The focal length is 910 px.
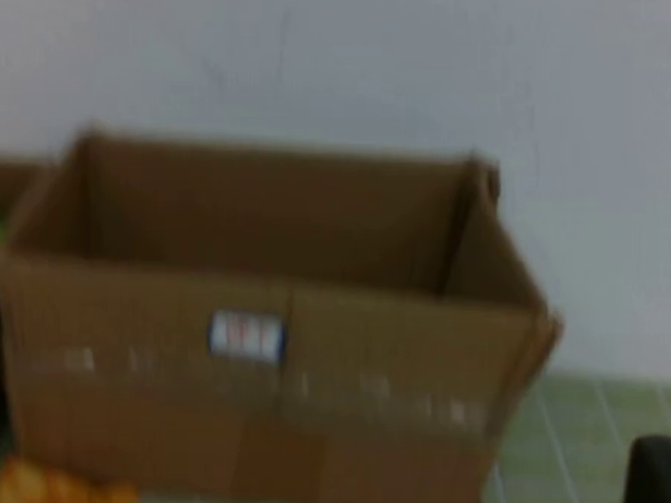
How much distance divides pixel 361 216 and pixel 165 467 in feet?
0.718

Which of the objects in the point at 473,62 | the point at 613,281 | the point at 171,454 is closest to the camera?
the point at 171,454

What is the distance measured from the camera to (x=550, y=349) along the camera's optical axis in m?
0.478

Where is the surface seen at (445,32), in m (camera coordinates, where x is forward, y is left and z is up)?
(0.588, -0.070, 0.141)

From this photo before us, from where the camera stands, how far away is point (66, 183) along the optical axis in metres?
0.571

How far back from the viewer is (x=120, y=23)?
0.591m

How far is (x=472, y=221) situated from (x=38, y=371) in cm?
29.5

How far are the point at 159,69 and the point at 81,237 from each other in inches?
4.87

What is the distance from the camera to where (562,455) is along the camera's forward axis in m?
0.642

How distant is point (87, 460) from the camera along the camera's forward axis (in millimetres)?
542

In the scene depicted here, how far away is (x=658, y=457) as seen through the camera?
0.108 metres

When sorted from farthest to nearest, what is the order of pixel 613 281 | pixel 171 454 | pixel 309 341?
pixel 613 281, pixel 171 454, pixel 309 341

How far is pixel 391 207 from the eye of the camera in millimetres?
641

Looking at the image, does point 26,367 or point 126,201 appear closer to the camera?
point 26,367

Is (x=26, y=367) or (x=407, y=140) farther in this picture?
(x=407, y=140)

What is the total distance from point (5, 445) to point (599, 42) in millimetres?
457

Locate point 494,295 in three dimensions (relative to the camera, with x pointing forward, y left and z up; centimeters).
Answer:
(55.3, -9.7, -2.6)

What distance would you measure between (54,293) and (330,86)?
0.798 feet

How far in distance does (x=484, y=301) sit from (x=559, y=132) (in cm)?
13.7

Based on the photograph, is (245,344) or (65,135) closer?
(245,344)

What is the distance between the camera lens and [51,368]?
0.493 m

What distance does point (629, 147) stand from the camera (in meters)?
0.628

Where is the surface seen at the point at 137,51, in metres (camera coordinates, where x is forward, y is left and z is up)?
(0.601, 0.130, 0.132)
